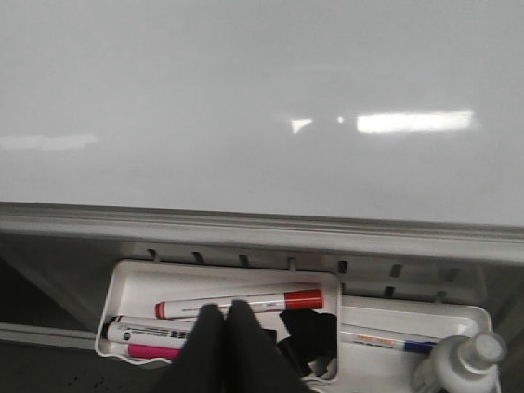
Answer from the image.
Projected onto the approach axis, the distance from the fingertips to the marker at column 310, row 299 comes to 21.6cm.
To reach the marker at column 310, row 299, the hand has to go right.
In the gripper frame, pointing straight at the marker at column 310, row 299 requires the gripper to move down.
